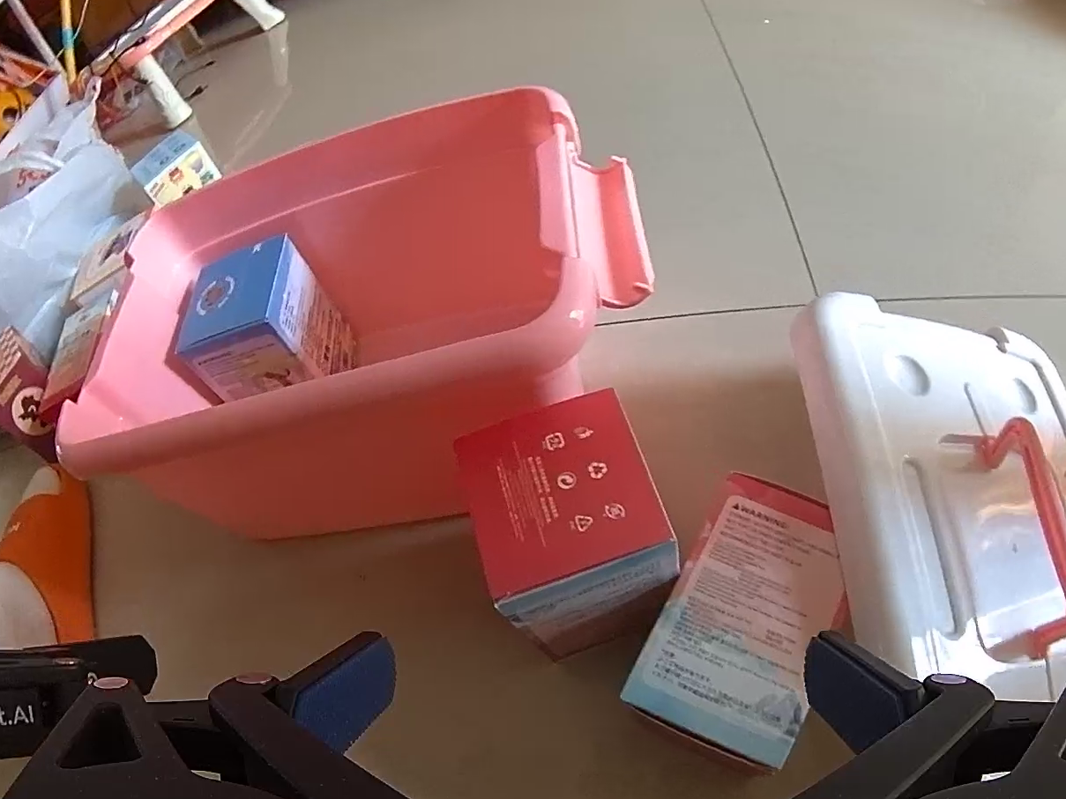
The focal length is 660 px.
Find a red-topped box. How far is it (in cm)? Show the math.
Location: (569, 506)
Edge pixels: (480, 558), (658, 493)
Size in pixels = √((658 - 480)² + (558 - 493)²) = 189 px
Actual size ≈ 6.5 cm
Distance = focal length × actual size / size in pixels = 660 × 6.5 / 189 = 22.7 cm
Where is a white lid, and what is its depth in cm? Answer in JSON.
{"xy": [970, 502], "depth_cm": 24.7}
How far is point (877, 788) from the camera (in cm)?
6.2
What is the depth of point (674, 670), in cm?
23.3
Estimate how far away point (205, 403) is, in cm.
34.2
